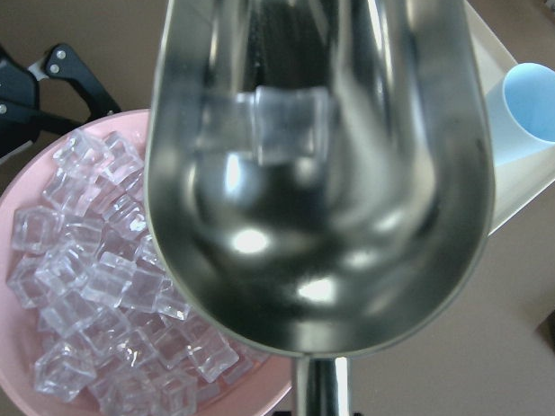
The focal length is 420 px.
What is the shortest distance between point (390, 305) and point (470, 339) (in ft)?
0.94

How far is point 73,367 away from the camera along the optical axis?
0.24m

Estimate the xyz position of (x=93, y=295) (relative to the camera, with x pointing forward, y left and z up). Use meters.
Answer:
(0.260, 0.114, -0.054)

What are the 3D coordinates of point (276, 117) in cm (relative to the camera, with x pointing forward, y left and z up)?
(14.7, 0.0, 3.2)

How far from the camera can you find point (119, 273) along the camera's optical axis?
10.56 inches

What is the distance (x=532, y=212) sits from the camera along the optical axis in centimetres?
42.4

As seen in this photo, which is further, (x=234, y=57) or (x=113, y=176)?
(x=113, y=176)

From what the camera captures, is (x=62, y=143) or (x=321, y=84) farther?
(x=62, y=143)

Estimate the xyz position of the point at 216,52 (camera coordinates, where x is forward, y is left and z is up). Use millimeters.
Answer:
(140, 21, 52)

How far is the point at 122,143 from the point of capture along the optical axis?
0.28 meters

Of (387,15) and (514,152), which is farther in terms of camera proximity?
(514,152)

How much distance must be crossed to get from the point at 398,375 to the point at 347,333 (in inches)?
10.13

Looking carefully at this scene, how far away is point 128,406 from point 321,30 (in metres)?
0.23

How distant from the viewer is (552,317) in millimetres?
391

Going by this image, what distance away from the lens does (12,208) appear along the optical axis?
25.3cm

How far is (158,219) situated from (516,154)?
35.9 centimetres

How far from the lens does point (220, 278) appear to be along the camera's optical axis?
13.2 centimetres

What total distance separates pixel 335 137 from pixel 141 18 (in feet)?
1.11

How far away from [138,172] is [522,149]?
32.2 centimetres

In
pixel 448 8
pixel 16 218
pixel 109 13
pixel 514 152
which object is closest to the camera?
pixel 448 8

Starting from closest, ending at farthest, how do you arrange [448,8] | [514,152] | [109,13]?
[448,8] < [514,152] < [109,13]

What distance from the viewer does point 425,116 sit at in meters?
0.14

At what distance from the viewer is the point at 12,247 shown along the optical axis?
25.2cm
